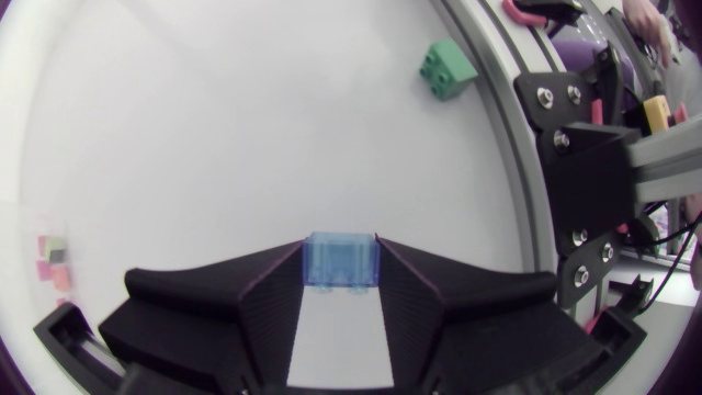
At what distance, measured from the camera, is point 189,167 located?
0.531 feet

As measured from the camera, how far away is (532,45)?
0.126m

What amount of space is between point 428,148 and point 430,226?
5.1 cm

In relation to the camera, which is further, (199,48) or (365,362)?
(199,48)

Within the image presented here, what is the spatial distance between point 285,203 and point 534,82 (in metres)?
0.182

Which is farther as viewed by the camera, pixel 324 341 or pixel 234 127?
pixel 234 127

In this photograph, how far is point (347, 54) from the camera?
0.170m

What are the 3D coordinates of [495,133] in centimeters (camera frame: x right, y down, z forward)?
(11.4, -3.4, 15.6)

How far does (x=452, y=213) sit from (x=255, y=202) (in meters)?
0.130

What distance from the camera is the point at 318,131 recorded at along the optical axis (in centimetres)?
16.1

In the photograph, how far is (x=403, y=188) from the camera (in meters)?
0.154

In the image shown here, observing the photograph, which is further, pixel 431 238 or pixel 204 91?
pixel 204 91

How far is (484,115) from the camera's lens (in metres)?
0.160

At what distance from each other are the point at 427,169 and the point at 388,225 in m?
0.044

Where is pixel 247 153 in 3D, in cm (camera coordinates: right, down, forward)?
(-6.4, -1.8, 16.1)

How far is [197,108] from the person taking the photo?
0.168m

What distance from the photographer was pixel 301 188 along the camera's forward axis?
157mm

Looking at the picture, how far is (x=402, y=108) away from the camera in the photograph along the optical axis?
16.2 cm

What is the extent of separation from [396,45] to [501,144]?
108 mm

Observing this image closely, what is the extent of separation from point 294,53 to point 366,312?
192 millimetres

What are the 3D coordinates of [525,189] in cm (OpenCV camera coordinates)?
(12.4, 0.7, 13.3)
